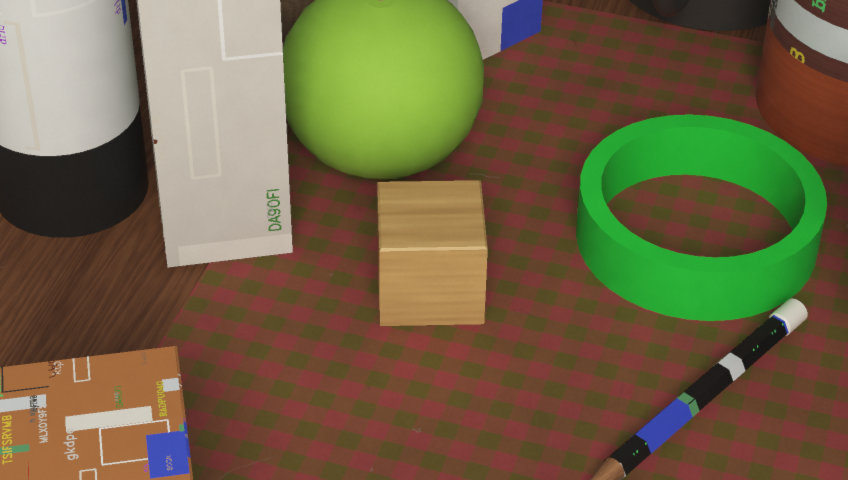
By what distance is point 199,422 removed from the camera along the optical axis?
2.029 feet

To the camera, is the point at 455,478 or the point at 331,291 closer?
the point at 455,478

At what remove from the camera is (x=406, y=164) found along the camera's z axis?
68.7 cm

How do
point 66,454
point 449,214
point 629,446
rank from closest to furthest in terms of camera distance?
point 66,454
point 629,446
point 449,214

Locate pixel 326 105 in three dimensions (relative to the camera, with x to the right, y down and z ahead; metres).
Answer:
(-0.036, -0.050, 0.673)

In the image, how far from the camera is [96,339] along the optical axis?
65.0 centimetres

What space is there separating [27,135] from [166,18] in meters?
0.09

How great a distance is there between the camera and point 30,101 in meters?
0.65

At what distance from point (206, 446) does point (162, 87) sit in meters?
0.12

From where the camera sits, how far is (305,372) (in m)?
0.64

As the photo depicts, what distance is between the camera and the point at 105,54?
0.65 meters

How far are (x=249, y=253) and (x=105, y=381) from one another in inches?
6.15

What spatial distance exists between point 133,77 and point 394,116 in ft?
0.32

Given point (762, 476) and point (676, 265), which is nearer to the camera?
point (762, 476)

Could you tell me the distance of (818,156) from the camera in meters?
0.73

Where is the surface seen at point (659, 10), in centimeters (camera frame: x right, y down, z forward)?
(9.9, -9.6, 76.1)

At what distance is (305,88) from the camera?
677 mm

